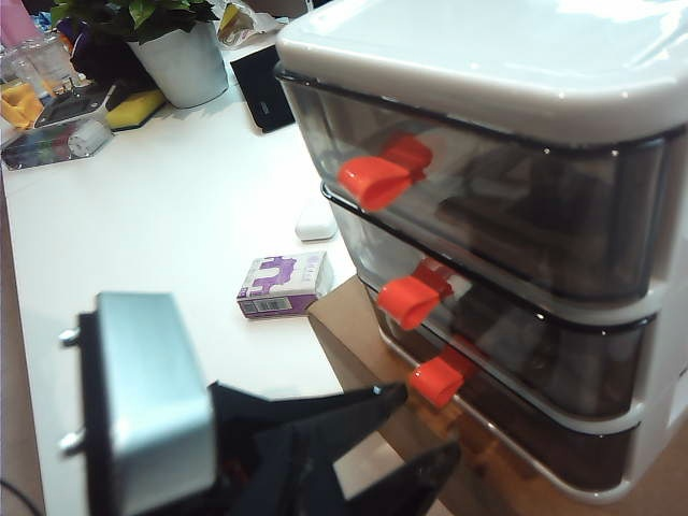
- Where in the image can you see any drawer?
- [516, 215]
